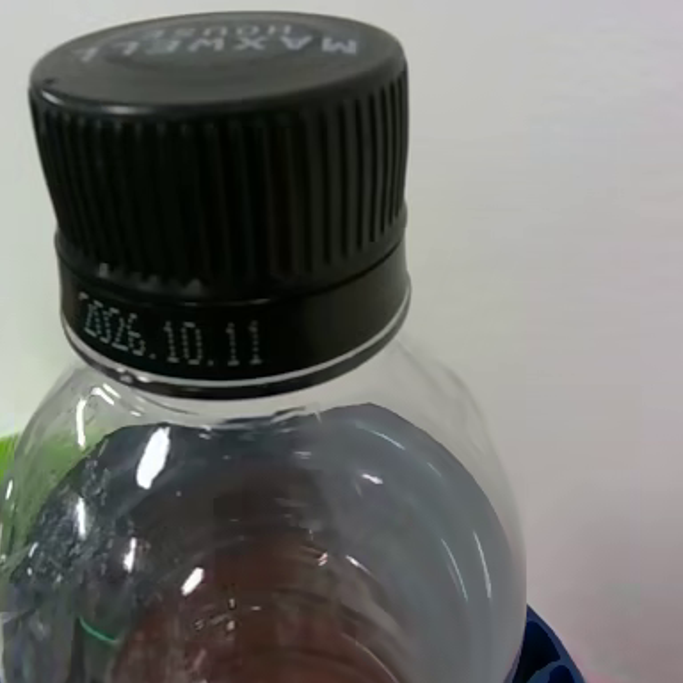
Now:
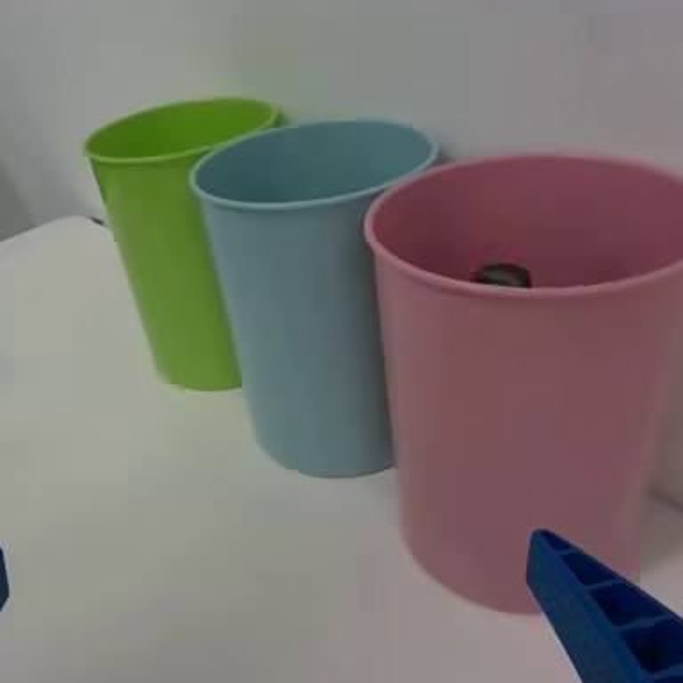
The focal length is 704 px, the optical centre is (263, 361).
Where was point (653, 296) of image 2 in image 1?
out of view
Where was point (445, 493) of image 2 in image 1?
out of view
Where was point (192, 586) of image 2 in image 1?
out of view
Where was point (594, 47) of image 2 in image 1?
[534, 525]
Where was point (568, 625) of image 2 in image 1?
on the gripper
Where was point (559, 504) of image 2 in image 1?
out of view
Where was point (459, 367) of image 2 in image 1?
out of view
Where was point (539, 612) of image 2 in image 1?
out of view
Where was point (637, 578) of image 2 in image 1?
out of view
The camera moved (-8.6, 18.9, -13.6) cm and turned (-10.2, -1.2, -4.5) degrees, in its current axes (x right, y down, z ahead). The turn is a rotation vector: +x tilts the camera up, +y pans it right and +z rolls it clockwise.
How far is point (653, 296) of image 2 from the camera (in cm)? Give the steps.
In image 1: out of view, so can't triangulate
Depth by eye ≈ 28.6 cm
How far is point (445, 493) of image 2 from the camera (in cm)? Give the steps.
In image 1: out of view, so can't triangulate
Depth by eye ≈ 38.8 cm
